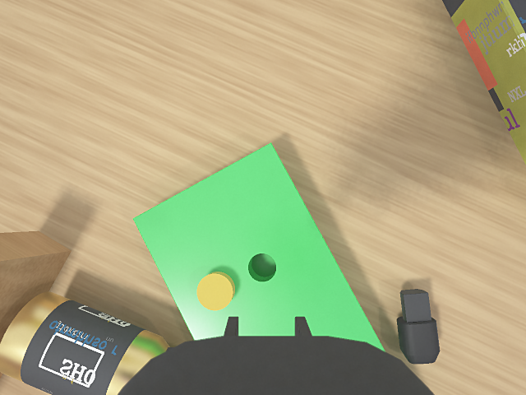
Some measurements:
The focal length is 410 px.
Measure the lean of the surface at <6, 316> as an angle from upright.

Roughly 0°

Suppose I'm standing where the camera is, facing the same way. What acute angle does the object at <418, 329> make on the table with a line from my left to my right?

Roughly 84°

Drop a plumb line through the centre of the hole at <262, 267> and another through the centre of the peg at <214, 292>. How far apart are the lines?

Roughly 2.9 centimeters

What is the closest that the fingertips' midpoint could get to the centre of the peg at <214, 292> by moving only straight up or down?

Roughly 3.5 centimeters

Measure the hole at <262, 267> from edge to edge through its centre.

Roughly 1.6 centimeters

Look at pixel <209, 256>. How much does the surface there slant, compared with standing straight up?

Roughly 90°

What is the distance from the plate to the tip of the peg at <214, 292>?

Roughly 0.9 centimeters

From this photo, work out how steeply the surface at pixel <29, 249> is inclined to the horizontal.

Roughly 90°

